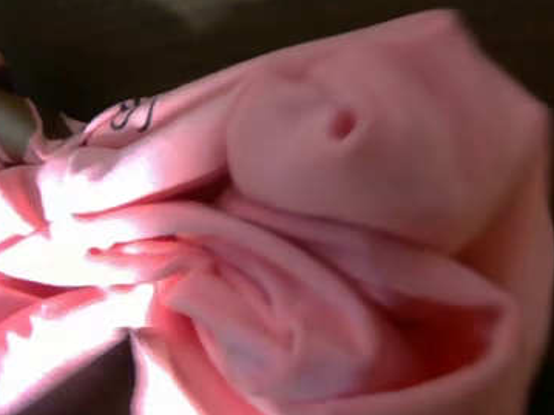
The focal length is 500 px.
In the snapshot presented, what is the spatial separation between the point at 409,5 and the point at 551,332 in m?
0.07

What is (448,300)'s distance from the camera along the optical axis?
0.240ft

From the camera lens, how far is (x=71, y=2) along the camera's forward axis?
5.15 inches

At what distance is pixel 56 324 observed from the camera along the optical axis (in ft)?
0.41

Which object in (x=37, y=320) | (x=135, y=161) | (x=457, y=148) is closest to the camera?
(x=457, y=148)

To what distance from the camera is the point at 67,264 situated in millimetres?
117

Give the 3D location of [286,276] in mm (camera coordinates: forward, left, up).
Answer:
(82, -2, -11)

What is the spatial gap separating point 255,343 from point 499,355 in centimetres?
3.8

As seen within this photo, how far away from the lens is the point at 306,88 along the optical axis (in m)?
0.08

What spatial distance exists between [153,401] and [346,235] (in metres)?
0.05

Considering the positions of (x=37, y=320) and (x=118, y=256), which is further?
(x=37, y=320)

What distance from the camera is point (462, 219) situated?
0.07 m

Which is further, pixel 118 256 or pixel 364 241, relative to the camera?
pixel 118 256

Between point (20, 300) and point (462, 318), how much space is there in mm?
116

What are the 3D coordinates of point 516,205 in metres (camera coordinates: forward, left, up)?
(0.073, -0.037, 0.000)

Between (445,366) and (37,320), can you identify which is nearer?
(445,366)

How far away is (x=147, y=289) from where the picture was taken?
10.6cm

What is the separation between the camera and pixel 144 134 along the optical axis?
97 mm

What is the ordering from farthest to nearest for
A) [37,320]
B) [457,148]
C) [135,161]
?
[37,320] > [135,161] > [457,148]

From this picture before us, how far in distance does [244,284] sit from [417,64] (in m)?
0.05

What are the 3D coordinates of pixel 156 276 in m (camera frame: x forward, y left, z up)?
(0.098, 0.023, -0.013)

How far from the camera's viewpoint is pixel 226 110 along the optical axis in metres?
0.08

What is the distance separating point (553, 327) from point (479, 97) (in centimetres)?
5.4
